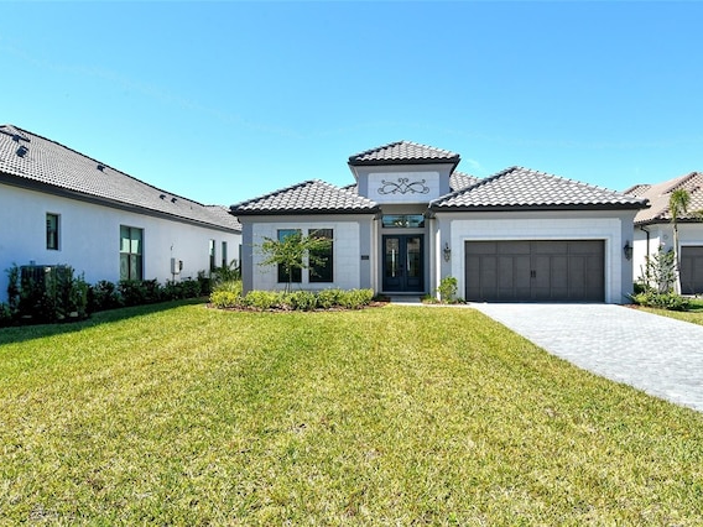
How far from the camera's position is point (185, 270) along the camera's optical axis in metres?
18.9

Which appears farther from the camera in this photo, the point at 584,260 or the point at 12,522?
the point at 584,260

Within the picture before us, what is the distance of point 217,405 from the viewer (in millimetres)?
4419

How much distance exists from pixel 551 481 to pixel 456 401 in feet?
5.40

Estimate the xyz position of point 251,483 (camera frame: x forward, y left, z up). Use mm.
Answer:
(2951, 784, -1733)

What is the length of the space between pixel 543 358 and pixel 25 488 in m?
6.85

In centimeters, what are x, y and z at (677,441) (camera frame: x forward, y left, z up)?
(352, -314, -171)

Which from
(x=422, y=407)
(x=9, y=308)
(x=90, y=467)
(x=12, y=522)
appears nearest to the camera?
(x=12, y=522)

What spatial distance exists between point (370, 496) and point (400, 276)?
1399 cm

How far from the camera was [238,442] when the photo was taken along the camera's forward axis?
11.7 feet

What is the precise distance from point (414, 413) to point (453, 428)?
499mm

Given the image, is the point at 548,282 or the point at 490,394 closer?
the point at 490,394

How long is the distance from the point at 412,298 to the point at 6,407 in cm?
1252

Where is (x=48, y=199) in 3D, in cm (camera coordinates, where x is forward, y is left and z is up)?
(1163, 929, 195)

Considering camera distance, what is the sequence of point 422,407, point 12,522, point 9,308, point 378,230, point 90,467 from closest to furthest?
point 12,522, point 90,467, point 422,407, point 9,308, point 378,230

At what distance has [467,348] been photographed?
708 cm

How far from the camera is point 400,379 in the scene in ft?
17.6

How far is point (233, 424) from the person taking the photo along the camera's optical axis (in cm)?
391

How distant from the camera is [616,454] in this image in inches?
130

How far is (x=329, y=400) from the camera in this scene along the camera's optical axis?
4568 millimetres

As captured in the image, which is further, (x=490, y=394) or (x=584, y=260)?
(x=584, y=260)

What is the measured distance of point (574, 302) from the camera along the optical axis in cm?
1350

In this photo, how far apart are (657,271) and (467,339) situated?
1082cm
